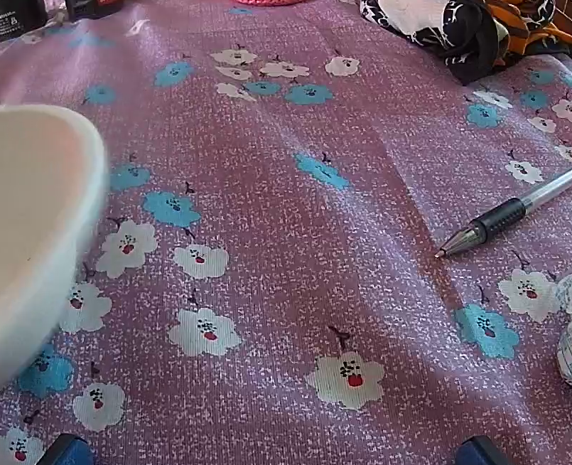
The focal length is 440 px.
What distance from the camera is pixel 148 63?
254mm

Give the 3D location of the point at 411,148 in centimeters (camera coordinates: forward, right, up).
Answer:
(19.8, 5.8, 4.1)

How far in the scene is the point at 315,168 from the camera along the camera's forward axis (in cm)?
18.2

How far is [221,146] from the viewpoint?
0.631 feet

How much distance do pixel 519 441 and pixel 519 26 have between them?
264 millimetres

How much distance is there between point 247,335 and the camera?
12.8cm

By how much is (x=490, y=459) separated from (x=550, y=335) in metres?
0.07

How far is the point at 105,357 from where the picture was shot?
122 millimetres

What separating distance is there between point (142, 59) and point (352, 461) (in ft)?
0.85

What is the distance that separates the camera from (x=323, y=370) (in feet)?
0.40

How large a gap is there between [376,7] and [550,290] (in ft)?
0.81

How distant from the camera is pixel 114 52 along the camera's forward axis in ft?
0.89

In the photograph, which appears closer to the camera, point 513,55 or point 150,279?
point 150,279

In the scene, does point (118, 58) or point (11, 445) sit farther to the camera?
point (118, 58)

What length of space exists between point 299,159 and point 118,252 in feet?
0.28

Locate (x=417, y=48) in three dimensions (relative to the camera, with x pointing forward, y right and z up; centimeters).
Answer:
(27.8, 9.0, 13.1)

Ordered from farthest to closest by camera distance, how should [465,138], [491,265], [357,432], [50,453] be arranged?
[465,138], [491,265], [357,432], [50,453]

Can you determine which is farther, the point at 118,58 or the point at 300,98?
the point at 118,58

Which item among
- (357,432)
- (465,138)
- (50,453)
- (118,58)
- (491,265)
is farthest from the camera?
(118,58)

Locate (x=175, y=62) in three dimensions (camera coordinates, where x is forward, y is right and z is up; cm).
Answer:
(25.4, -6.7, 10.9)

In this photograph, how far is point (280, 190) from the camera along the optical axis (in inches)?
6.77

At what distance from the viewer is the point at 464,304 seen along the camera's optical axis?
0.14 m

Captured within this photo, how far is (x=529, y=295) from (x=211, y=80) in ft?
0.64
